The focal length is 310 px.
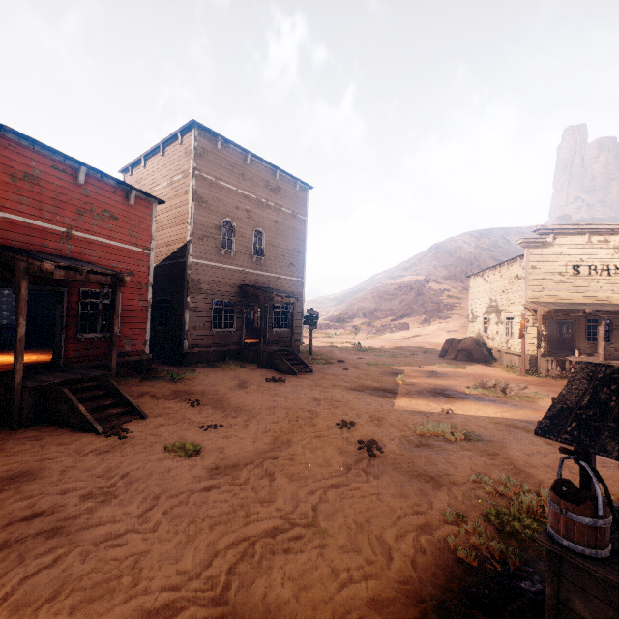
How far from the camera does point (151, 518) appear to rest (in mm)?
3947

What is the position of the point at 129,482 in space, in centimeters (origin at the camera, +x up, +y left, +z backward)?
(-268, 280, -480)

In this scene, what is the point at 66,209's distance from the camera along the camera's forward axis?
919 cm

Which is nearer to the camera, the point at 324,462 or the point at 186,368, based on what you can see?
the point at 324,462

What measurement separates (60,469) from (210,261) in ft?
35.4

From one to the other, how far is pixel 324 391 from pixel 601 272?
19.1m

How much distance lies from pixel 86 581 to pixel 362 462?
4.09m

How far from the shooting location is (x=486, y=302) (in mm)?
25062

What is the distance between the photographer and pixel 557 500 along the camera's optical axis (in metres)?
2.73

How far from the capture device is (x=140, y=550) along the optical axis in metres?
3.43

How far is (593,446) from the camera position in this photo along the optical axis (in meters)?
2.38

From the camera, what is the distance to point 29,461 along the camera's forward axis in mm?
5293

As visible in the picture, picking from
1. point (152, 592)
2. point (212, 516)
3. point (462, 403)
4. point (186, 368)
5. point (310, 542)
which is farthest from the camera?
point (186, 368)

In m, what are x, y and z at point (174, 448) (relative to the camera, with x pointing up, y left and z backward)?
(-2.58, 2.51, -5.75)

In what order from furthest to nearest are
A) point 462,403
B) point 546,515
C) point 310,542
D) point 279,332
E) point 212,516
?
point 279,332 → point 462,403 → point 546,515 → point 212,516 → point 310,542

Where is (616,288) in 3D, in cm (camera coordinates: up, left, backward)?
(123, -1823, -1838)

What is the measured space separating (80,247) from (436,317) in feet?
143

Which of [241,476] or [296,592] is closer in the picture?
[296,592]

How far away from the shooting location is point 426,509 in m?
4.38

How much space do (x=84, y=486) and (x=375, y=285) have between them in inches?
2705

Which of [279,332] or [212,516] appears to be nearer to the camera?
[212,516]

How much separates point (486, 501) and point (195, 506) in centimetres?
425

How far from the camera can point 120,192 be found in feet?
35.6
